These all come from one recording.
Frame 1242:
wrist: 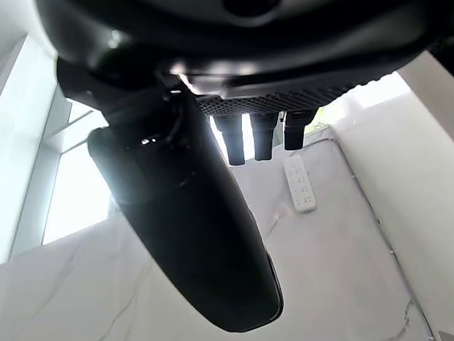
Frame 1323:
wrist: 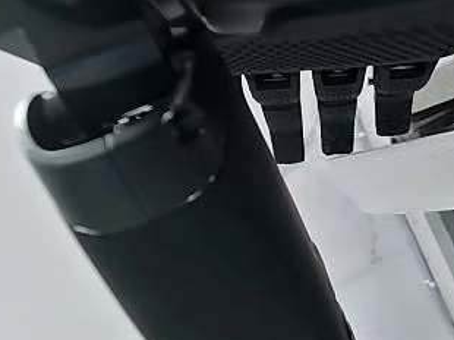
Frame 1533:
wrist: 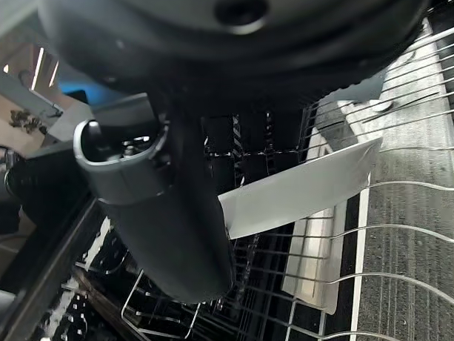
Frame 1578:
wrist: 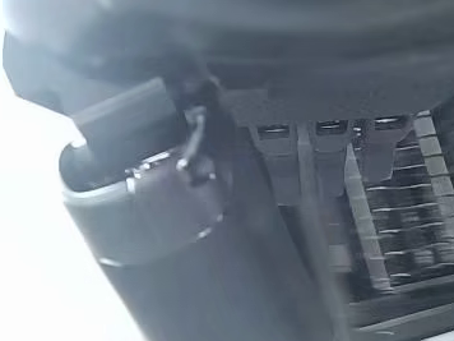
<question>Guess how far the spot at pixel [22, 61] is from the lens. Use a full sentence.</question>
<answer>Measured from the camera, the spot at pixel [22, 61] is 5.8 cm away.</answer>
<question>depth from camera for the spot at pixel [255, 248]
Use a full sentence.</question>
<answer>The z-distance from the camera to the spot at pixel [255, 248] is 6.6 cm.</answer>
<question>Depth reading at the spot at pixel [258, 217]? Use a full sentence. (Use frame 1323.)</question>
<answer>The distance from the camera to the spot at pixel [258, 217] is 6.3 cm.</answer>
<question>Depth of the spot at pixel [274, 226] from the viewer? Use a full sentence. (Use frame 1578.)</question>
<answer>The spot at pixel [274, 226] appears at a camera distance of 7.0 cm.</answer>
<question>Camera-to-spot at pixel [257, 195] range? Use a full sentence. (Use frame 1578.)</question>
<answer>The camera's distance to the spot at pixel [257, 195] comes out to 6.7 cm.</answer>
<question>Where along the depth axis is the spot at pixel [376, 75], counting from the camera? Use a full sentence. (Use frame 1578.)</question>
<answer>From the lens, the spot at pixel [376, 75] is about 5.6 cm away.</answer>
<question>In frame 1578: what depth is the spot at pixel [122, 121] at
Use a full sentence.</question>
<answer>The camera's distance to the spot at pixel [122, 121] comes out to 5.9 cm.</answer>
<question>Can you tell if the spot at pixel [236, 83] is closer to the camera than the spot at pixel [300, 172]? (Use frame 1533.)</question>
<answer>Yes</answer>
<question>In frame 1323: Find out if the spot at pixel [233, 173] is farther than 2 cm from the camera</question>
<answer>Yes</answer>
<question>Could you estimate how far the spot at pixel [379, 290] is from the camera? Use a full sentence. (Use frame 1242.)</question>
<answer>The z-distance from the camera to the spot at pixel [379, 290] is 59.4 cm.</answer>
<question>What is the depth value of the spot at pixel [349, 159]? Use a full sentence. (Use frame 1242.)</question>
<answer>From where the picture was taken, the spot at pixel [349, 159] is about 77.0 cm away.</answer>
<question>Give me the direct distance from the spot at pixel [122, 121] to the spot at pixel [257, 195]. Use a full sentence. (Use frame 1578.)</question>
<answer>The actual distance between the spot at pixel [122, 121] and the spot at pixel [257, 195] is close to 2.4 cm.</answer>
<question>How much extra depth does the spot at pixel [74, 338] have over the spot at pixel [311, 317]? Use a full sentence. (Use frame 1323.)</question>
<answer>The depth offset of the spot at pixel [74, 338] relative to the spot at pixel [311, 317] is 45.4 cm.</answer>
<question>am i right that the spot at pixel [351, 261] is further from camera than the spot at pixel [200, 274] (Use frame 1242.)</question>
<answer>Yes</answer>
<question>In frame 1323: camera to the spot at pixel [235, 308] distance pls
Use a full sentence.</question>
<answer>Seen from the camera, the spot at pixel [235, 308] lies at a depth of 6.6 cm.</answer>
